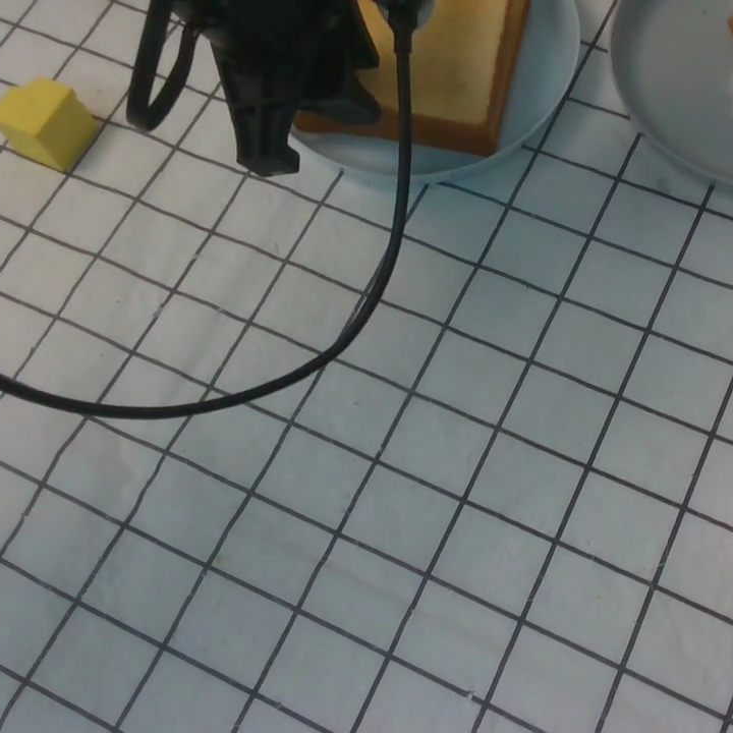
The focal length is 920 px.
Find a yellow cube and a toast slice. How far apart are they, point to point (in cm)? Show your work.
Yellow cube: at (39, 115), depth: about 51.1 cm
Toast slice: at (468, 37), depth: about 50.0 cm
Offset in the image plane: about 24.0 cm
Depth offset = 51.1 - 50.0 = 1.1 cm
Total distance = sqrt(offset in the image plane^2 + depth offset^2) = sqrt(24.0^2 + 1.1^2) = 24.0 cm
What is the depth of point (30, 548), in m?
0.45
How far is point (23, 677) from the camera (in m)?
0.43
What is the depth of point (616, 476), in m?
0.45
